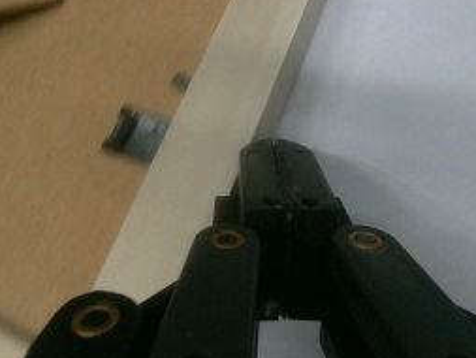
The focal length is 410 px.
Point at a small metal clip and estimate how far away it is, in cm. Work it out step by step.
Pixel: (140, 130)
Edges: (129, 155), (144, 112)
Apparent size = √((144 − 129)² + (155 − 112)²) = 46 px
True size ≈ 1.6 cm
Distance from the camera = focal length × true size / apparent size = 410 × 1.6 / 46 = 14.3 cm
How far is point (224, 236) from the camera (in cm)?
7.2
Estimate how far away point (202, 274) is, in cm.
6.2
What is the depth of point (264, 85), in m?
0.11
